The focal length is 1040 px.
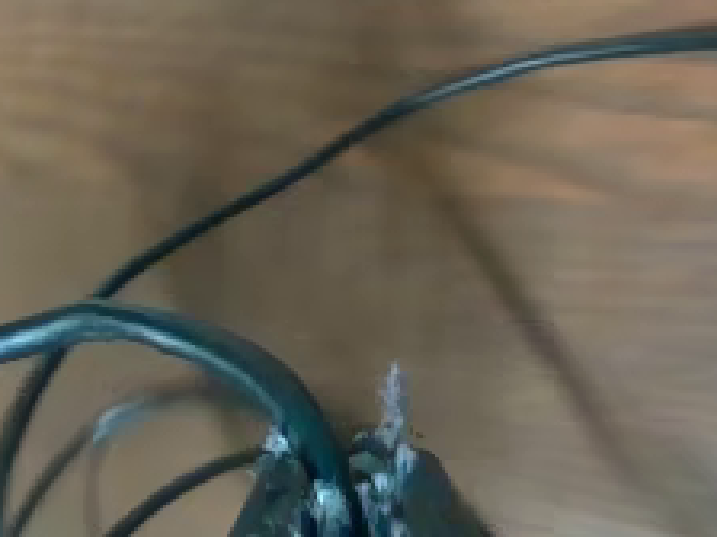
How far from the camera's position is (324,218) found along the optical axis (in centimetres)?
30.4

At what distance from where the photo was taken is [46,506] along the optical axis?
1.175 ft

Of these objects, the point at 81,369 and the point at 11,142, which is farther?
the point at 11,142

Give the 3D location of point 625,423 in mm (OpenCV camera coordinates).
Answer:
(58, 34, 233)

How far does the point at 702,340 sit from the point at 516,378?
1.83 inches

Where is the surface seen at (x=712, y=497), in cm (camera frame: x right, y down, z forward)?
(7.2, 4.6, 21.8)

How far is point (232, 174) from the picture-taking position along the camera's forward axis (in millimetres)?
334

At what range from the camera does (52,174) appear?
15.84 inches

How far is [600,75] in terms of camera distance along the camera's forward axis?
0.834ft

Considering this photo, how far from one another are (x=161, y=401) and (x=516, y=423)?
12.9 centimetres

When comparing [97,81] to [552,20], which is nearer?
[552,20]

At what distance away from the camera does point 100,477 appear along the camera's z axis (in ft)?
1.128

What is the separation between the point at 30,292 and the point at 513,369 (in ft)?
0.708

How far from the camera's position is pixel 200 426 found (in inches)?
12.56

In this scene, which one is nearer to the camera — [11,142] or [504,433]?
[504,433]

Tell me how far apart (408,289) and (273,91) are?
0.298 ft

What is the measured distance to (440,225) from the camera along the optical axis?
0.276 m

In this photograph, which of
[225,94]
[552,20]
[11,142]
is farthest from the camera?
[11,142]

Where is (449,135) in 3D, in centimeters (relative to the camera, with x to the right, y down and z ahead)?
(2.5, -3.6, 28.1)

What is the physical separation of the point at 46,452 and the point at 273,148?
136 mm

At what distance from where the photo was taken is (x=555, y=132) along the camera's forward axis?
25.9 cm

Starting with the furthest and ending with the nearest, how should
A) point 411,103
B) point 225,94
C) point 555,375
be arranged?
point 225,94 > point 411,103 > point 555,375

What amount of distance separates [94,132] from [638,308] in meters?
0.233
